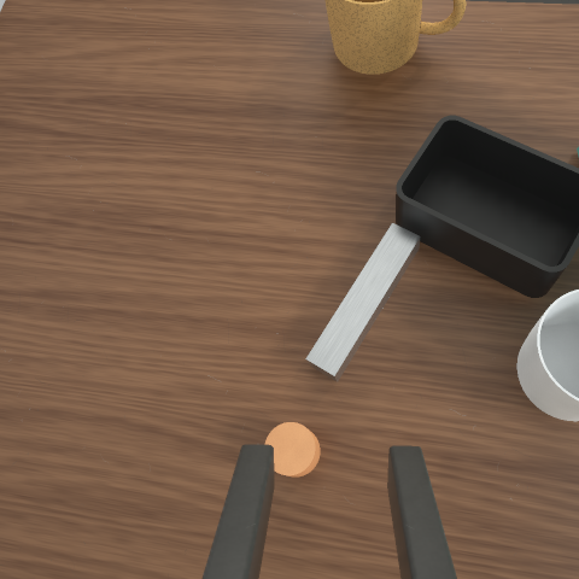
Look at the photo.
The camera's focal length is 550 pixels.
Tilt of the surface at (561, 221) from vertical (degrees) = 90
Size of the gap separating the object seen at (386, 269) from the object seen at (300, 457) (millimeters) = 40
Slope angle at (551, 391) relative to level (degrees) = 90
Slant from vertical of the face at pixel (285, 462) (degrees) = 90
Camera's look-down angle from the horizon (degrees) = 67
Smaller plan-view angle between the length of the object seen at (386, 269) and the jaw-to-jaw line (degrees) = 59
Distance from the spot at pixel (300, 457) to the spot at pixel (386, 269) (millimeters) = 148
